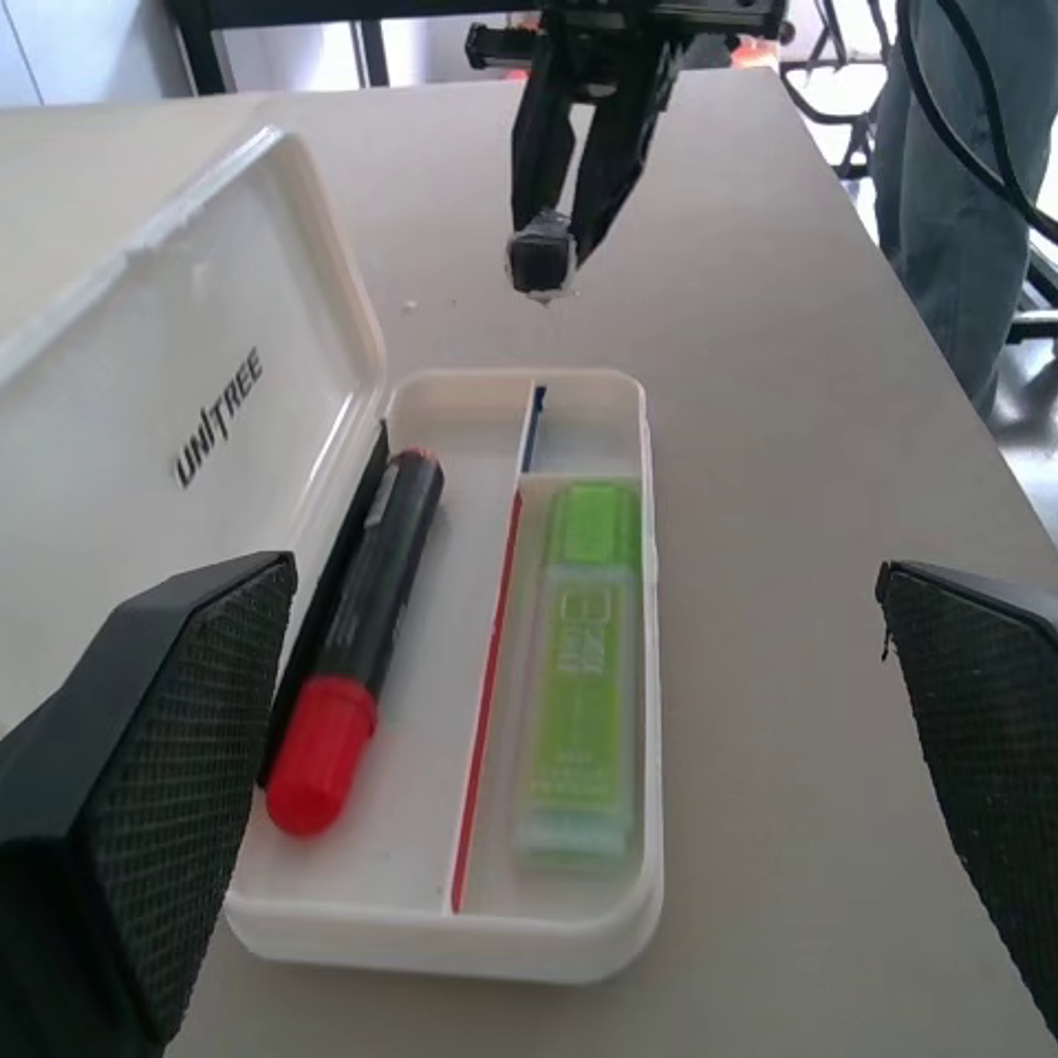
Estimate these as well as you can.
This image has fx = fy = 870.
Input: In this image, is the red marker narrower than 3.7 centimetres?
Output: Yes.
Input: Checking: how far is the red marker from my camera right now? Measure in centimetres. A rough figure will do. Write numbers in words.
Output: Eighteen centimetres.
